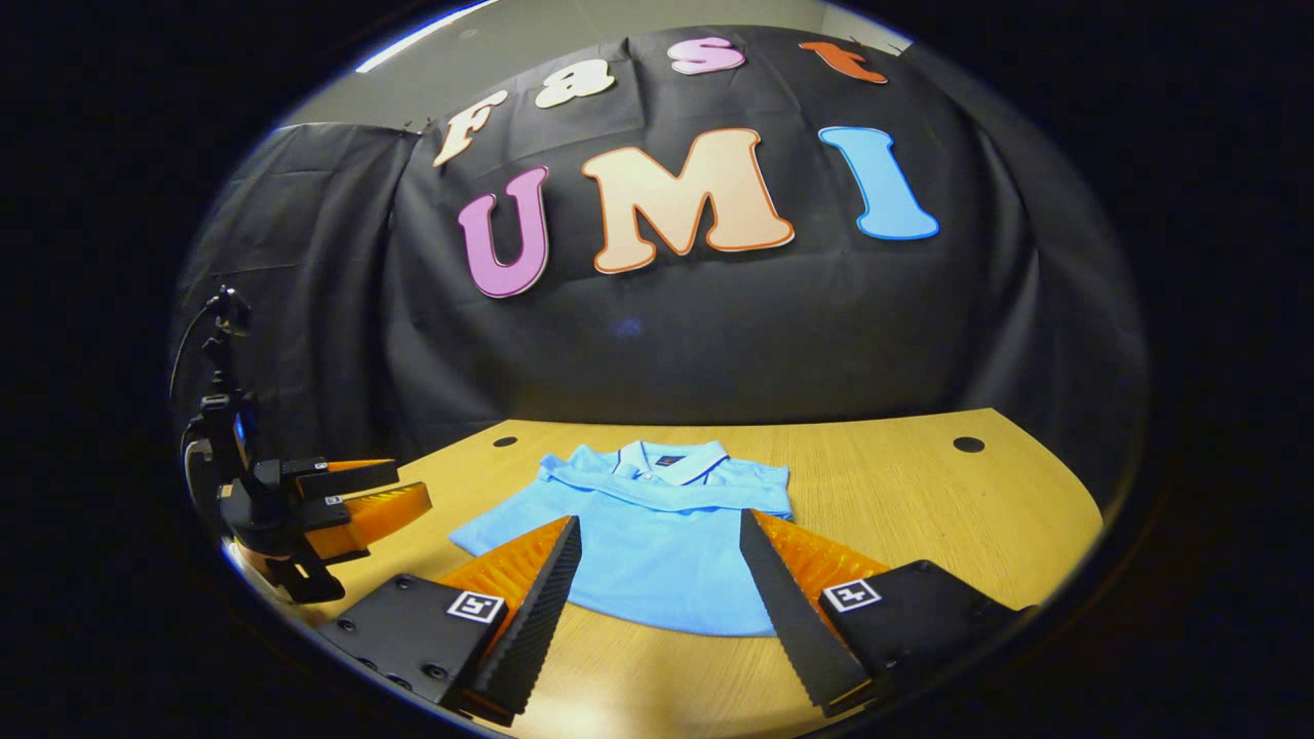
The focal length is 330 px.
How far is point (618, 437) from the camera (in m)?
0.60
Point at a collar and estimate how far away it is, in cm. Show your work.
Location: (704, 455)
Edges: (617, 462), (719, 462)
Span in the image = 719 - 617 = 102 px
Real span ~ 14.7 cm
Depth = focal length * real span / span in the image = 330 * 14.7 / 102 = 47.6 cm
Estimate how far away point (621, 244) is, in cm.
55.4
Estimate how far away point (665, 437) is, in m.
0.57
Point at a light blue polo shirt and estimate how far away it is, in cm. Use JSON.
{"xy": [654, 496], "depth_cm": 37.0}
